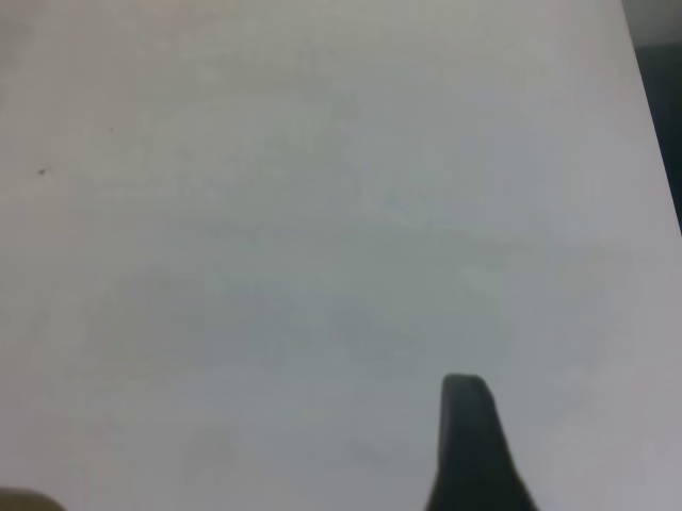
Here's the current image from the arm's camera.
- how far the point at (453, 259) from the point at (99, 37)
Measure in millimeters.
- Approximately 394 mm.
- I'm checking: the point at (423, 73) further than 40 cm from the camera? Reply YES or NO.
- YES.
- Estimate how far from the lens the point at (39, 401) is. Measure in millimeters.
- Approximately 429 mm.
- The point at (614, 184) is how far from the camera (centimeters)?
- Approximately 54.3 cm.
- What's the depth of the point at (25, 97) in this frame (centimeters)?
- Approximately 57.3 cm.
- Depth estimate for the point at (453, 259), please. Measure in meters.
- Approximately 0.499 m.
